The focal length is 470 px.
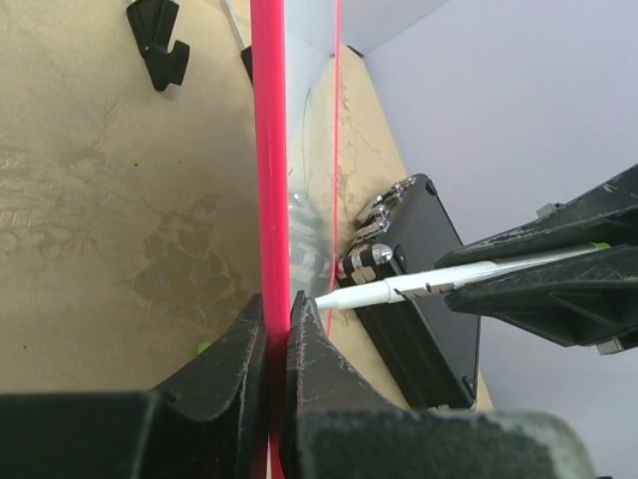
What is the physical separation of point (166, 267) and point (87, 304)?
0.201ft

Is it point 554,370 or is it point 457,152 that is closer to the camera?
point 554,370

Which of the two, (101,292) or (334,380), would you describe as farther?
(101,292)

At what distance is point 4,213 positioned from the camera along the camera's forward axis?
22.0cm

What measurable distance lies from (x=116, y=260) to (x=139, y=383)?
7.0 cm

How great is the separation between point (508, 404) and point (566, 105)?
49.7 cm

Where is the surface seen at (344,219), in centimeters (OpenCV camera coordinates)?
(2.9, -2.3, 54.3)

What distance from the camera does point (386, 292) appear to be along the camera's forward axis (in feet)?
0.616

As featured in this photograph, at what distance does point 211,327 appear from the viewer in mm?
306

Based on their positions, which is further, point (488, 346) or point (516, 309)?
point (488, 346)

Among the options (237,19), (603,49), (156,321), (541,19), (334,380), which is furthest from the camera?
(541,19)

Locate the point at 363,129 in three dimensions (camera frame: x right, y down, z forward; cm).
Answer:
(6.8, -17.0, 72.3)

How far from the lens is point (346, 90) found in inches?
28.89

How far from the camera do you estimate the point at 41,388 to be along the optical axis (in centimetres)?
20.6

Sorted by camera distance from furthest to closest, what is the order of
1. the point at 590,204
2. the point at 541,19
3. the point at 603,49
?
the point at 541,19
the point at 603,49
the point at 590,204

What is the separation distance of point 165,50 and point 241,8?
0.222m

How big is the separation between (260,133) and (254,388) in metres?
0.053

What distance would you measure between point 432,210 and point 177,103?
0.397 metres

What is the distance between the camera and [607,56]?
0.725 meters

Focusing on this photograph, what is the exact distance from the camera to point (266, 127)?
97mm

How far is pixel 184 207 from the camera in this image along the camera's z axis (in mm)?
327

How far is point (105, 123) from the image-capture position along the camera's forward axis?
29.4cm

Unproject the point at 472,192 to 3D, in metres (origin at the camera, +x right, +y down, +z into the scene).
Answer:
(0.268, -0.083, 0.822)
